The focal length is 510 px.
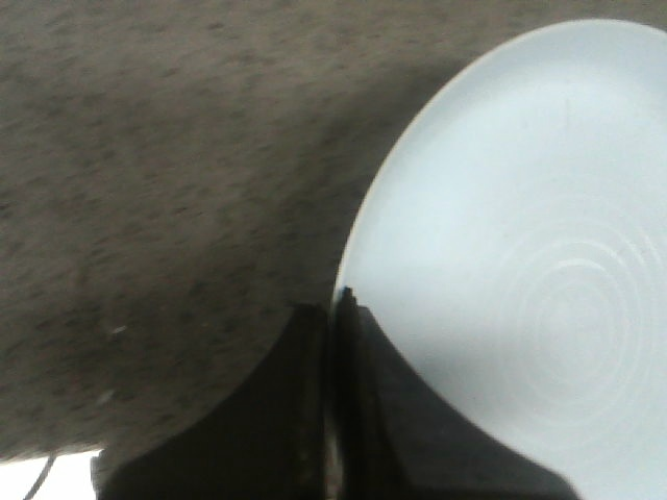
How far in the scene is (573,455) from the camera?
0.167 m

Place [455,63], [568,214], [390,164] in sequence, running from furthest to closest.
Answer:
[455,63], [568,214], [390,164]

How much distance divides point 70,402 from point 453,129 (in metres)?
0.141

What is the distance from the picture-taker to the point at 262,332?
0.173m

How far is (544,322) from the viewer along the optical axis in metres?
0.166

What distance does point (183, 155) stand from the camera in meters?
0.170

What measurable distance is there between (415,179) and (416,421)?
0.090 meters

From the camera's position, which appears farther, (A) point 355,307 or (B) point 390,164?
(B) point 390,164

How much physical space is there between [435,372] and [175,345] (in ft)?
0.266

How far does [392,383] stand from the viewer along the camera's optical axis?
0.275 ft

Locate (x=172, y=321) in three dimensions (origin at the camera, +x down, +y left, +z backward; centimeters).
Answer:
(3.0, 5.2, -16.4)

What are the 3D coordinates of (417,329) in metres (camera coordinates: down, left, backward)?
(0.030, -0.024, -0.150)

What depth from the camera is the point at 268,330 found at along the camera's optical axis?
6.86 inches

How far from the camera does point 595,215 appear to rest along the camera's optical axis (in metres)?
0.173

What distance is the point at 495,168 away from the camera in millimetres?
162

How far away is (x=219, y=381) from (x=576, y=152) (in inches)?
5.52

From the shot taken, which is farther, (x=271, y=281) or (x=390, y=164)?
(x=271, y=281)

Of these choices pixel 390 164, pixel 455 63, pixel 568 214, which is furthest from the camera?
pixel 455 63

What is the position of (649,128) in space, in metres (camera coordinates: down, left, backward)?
(-0.035, -0.111, -0.181)

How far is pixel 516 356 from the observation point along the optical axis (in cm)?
16.2

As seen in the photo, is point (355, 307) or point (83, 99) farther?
point (83, 99)

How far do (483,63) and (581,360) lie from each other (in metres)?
0.101

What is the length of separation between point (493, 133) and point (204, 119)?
95 millimetres
